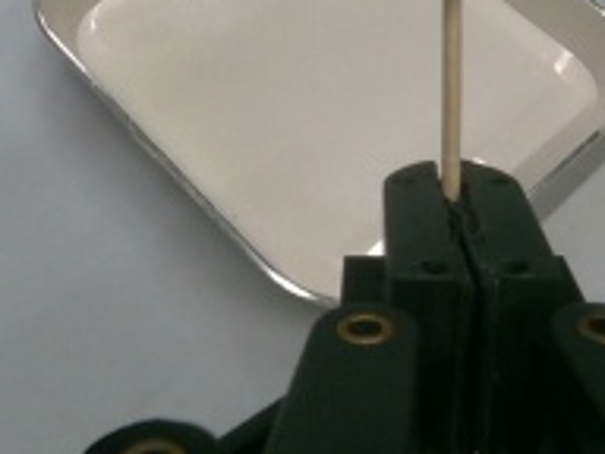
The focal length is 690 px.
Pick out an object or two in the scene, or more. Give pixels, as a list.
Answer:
- wooden skewer (452,70)

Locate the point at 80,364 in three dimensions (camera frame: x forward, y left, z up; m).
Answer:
(0.168, 0.051, -0.032)

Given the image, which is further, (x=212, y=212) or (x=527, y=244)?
(x=212, y=212)

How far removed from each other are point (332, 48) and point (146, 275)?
0.096 m

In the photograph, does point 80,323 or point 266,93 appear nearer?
point 80,323

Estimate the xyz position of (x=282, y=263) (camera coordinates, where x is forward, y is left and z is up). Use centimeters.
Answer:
(18.3, 0.5, -0.9)

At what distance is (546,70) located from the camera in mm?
226

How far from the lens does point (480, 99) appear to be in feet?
0.712

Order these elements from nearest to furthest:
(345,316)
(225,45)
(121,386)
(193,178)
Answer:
1. (345,316)
2. (121,386)
3. (193,178)
4. (225,45)

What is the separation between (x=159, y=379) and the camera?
167 millimetres

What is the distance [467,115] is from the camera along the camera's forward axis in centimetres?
21.3

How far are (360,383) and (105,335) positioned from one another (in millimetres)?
120

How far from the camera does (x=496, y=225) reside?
8.8cm

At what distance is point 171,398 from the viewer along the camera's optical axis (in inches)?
6.49

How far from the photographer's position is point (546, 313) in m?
0.077

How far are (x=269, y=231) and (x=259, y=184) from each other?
0.015 metres

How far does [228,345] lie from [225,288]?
0.015 metres

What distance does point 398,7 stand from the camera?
0.235 metres
